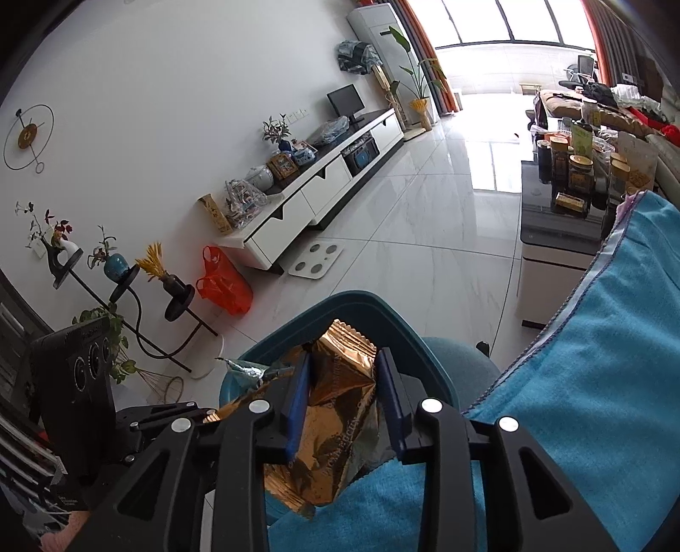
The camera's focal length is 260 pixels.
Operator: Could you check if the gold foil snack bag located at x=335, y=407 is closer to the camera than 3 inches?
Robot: no
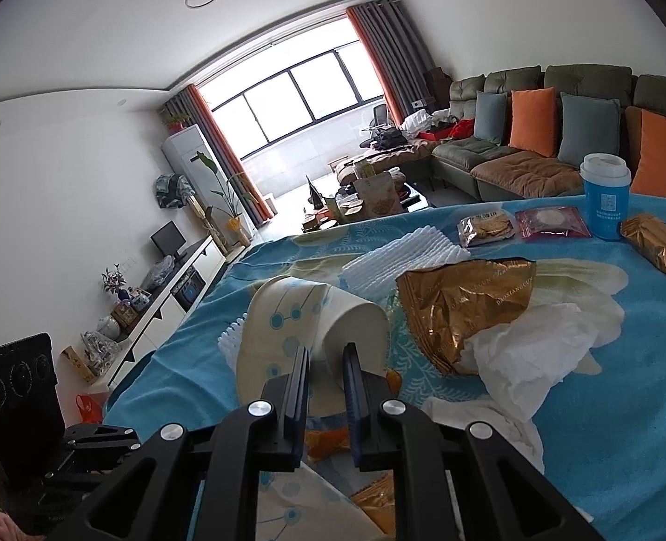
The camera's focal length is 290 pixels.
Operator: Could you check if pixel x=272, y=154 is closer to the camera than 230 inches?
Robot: yes
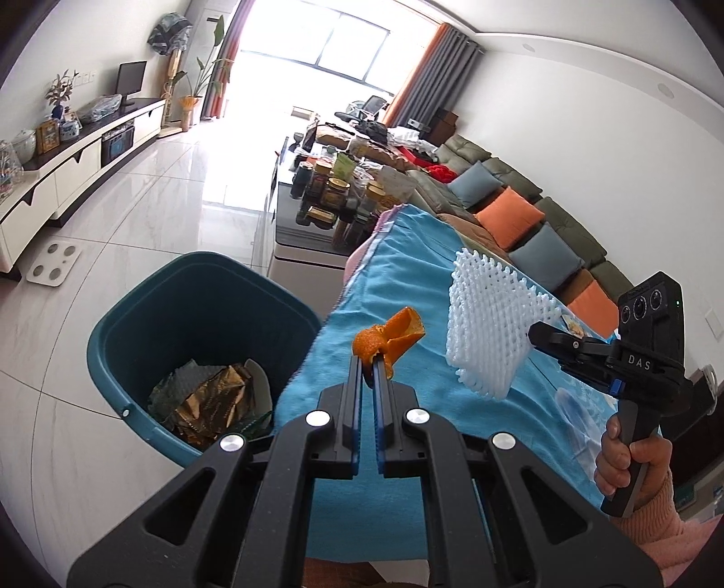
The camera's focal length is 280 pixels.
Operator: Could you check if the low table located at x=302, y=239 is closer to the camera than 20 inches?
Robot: no
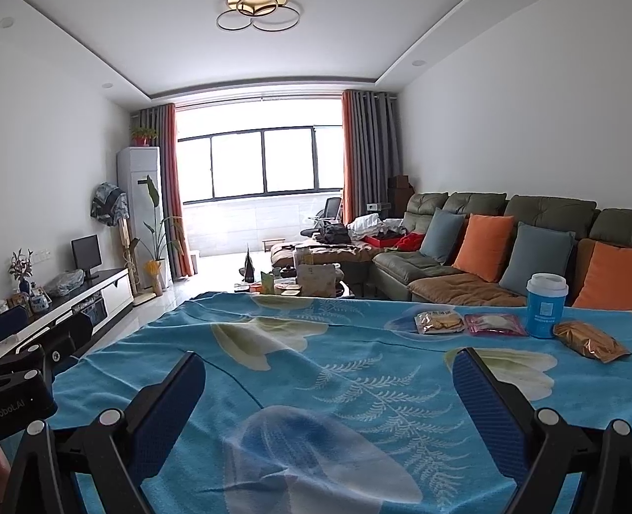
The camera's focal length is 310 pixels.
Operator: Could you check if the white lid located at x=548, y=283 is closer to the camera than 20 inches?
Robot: yes
